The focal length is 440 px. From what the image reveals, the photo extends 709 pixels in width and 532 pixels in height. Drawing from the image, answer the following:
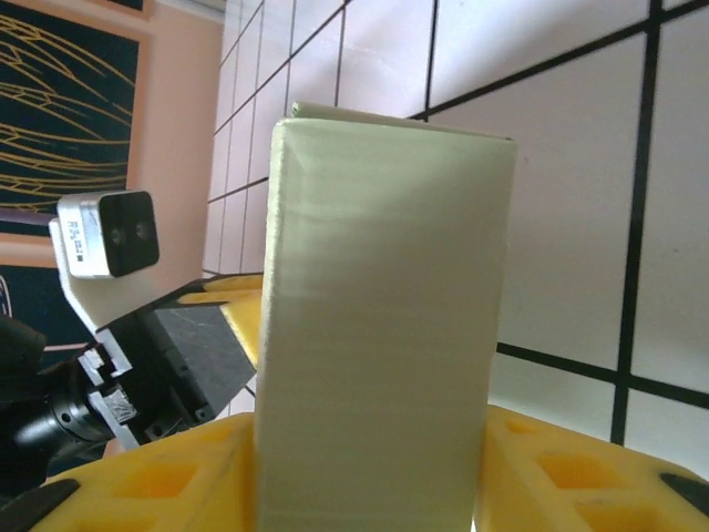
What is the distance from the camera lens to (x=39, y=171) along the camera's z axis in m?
0.60

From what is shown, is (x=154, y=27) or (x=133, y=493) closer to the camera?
(x=133, y=493)

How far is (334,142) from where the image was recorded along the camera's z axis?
0.07 metres

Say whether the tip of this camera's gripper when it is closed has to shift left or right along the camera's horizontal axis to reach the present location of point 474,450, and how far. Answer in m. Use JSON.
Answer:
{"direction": "right", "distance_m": 0.020}

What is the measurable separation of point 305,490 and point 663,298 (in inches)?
4.03

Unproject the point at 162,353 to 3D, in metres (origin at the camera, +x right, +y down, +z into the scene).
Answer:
(-0.096, 0.041, 0.218)

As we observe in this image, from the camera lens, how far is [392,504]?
78 mm

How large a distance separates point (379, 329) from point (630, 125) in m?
0.10

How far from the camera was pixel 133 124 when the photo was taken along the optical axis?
65.0cm

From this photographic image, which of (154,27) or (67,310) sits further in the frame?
(154,27)

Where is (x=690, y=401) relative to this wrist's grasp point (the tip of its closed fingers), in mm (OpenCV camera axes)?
(81, -2, 14)

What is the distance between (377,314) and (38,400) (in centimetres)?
26.8

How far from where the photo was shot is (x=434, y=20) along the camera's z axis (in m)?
0.21

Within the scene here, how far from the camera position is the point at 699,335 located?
10.7 centimetres

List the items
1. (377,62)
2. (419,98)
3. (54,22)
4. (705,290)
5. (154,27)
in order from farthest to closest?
(154,27) → (54,22) → (377,62) → (419,98) → (705,290)

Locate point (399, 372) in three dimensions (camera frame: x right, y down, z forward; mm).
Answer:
(8, 18, 76)

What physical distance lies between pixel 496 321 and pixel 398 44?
20.4 cm

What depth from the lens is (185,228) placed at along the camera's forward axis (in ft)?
2.24

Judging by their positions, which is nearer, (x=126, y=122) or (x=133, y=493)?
(x=133, y=493)

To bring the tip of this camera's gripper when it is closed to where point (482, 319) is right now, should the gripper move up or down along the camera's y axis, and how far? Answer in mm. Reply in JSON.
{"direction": "up", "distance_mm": 26}

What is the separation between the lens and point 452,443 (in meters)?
0.08

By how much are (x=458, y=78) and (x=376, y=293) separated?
0.15 metres

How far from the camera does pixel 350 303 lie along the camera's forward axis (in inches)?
2.93

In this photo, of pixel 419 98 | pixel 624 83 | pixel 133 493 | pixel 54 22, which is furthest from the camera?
pixel 54 22

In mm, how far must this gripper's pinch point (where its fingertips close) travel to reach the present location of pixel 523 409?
80

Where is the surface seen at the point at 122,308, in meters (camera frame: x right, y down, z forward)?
(-0.124, 0.020, 0.233)

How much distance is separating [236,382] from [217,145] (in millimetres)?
496
